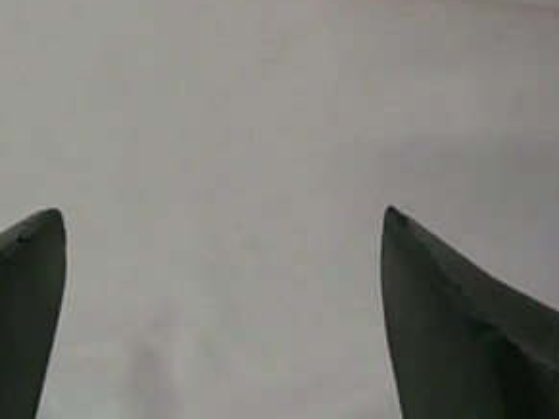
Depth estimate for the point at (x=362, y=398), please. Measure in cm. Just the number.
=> 29.3
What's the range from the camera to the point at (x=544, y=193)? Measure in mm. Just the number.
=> 255
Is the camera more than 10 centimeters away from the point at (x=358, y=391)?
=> Yes
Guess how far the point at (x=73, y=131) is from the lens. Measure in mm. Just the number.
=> 290
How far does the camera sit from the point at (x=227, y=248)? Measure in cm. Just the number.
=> 28.9
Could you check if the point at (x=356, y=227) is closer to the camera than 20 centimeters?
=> No
